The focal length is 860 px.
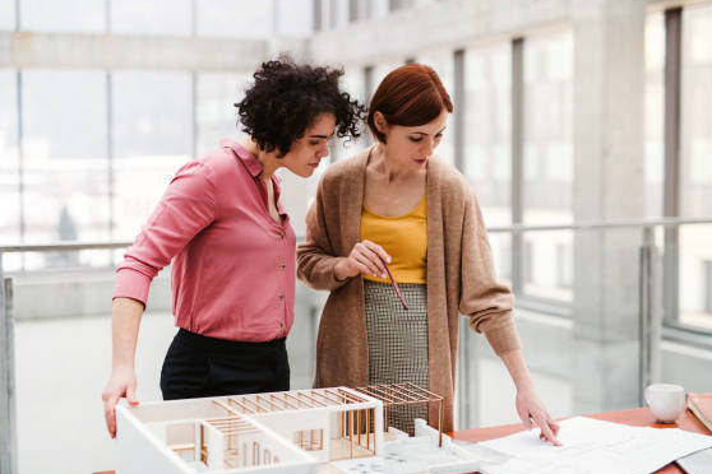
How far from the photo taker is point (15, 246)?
2503 mm

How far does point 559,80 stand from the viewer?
7.24m

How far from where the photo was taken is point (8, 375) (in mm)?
2559

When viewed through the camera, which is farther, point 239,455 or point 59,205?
point 59,205

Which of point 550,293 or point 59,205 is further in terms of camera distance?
point 59,205

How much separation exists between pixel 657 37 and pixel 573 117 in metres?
0.82

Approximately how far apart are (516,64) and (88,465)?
594 centimetres

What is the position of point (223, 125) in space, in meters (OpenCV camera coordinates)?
(-1.77, -1.50, 11.53)

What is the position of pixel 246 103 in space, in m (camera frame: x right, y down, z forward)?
(-0.20, -0.24, 1.56)

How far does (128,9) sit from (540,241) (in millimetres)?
7973

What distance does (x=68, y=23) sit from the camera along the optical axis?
1080cm

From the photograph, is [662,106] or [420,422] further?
[662,106]

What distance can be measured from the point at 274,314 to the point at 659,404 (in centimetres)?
84

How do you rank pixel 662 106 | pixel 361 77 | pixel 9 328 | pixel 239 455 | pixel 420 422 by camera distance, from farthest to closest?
1. pixel 361 77
2. pixel 662 106
3. pixel 9 328
4. pixel 420 422
5. pixel 239 455

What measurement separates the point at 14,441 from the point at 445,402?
1461mm

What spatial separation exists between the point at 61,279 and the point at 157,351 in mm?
359

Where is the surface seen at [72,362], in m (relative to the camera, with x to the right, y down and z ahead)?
(-0.90, 0.40, 2.72)

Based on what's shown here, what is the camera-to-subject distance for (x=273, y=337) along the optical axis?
63.3 inches

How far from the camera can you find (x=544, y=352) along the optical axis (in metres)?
4.51

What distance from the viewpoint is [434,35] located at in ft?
26.9

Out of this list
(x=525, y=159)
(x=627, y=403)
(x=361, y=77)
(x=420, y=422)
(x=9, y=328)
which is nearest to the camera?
(x=420, y=422)

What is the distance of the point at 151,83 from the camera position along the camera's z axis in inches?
436

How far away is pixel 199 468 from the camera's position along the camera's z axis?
4.01 feet
